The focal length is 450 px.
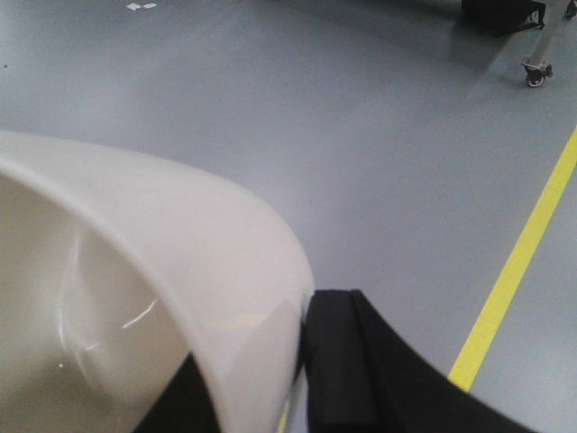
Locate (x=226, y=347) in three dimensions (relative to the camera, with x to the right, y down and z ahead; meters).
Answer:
(-0.012, 0.029, 0.089)

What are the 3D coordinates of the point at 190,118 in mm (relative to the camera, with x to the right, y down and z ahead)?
(-362, -311, 1671)

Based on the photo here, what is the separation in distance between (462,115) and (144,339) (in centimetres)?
170.2

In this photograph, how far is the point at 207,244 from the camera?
115 millimetres

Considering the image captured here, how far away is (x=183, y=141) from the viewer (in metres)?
1.59

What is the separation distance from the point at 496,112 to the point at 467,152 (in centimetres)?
26.3

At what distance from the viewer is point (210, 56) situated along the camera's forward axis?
192.8 centimetres

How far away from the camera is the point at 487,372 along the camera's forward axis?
1.08m

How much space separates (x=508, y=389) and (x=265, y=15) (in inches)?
72.06

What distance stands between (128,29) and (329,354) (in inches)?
89.30

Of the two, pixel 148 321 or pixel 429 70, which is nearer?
pixel 148 321

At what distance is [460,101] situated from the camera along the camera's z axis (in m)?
1.73

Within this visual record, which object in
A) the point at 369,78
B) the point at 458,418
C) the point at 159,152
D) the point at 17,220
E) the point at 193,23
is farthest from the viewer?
the point at 193,23

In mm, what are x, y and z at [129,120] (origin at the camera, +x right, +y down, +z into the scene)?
(-589, -303, 1667)

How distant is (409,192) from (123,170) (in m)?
1.39

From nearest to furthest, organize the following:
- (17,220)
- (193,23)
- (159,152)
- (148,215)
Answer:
(148,215) → (17,220) → (159,152) → (193,23)

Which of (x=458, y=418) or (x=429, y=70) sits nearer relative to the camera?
(x=458, y=418)

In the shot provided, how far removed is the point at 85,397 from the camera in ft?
0.54

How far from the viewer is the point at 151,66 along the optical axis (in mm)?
1883

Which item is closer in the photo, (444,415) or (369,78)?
(444,415)

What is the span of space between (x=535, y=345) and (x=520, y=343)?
3.5 centimetres

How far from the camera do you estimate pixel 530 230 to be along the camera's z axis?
4.404ft

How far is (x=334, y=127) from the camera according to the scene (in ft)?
5.36
